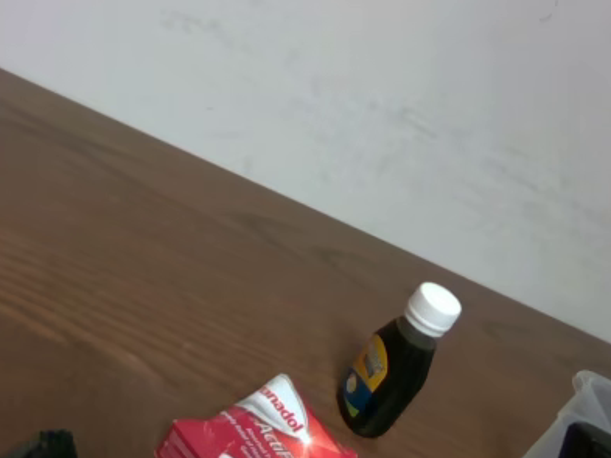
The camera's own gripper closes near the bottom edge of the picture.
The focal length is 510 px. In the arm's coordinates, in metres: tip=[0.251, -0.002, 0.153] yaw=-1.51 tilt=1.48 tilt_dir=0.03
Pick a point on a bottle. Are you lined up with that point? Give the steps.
Bottle: at (397, 367)
Where the gripper would land if lowered vertically: below the picture
Offset right in the picture: about 0.109 m
Offset up in the picture: about 0.179 m
Picture right, in the arm's axes = (cos(yaw), sin(yaw)) = (cos(-1.51), sin(-1.51)) = (0.061, -0.998)
Picture up, in the arm's axes = (-sin(yaw), cos(yaw)) = (0.998, 0.061)
Move = offset right * picture right + offset up * picture up = 0.109 * (0.061, -0.998) + 0.179 * (0.998, 0.061) = (0.185, -0.098) m
Goal = tip + move = (0.251, -0.002) + (0.185, -0.098) = (0.436, -0.100) m
Length of the move = sqrt(0.185^2 + (-0.098)^2) = 0.209 m
Lined up (within 0.02 m)? 0.209 >= 0.02, so no
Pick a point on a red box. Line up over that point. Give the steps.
Red box: at (257, 457)
Where the gripper would land if lowered vertically: below the picture
Offset right in the picture: about 0.033 m
Offset up in the picture: about 0.105 m
Picture right, in the arm's axes = (cos(yaw), sin(yaw)) = (cos(-1.51), sin(-1.51)) = (0.061, -0.998)
Picture up, in the arm's axes = (-sin(yaw), cos(yaw)) = (0.998, 0.061)
Move = offset right * picture right + offset up * picture up = 0.033 * (0.061, -0.998) + 0.105 * (0.998, 0.061) = (0.107, -0.027) m
Goal = tip + move = (0.251, -0.002) + (0.107, -0.027) = (0.358, -0.029) m
Length of the move = sqrt(0.107^2 + (-0.027)^2) = 0.110 m
Lined up before the move (within 0.02 m)? 0.110 >= 0.02, so no
